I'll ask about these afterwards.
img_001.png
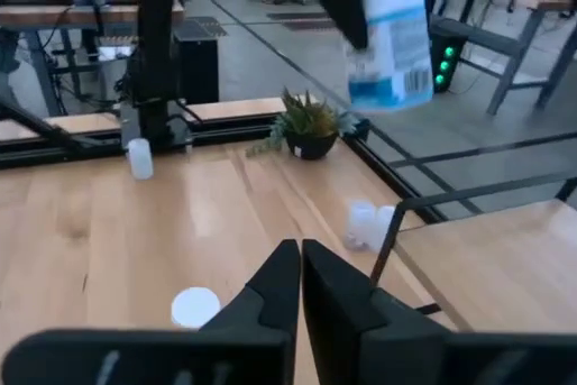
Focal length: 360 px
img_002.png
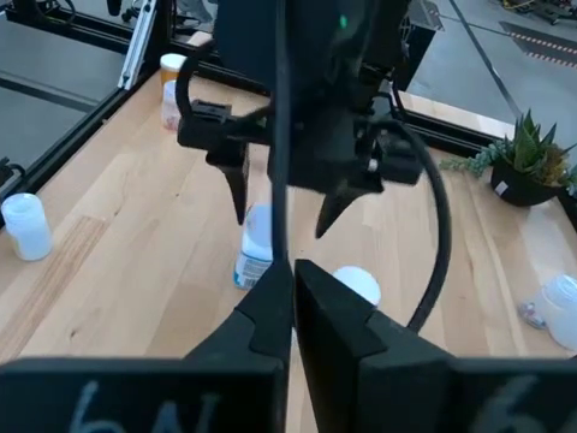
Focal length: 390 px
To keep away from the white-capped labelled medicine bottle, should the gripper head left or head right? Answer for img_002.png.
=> right
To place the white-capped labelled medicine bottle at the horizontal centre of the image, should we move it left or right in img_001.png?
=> left
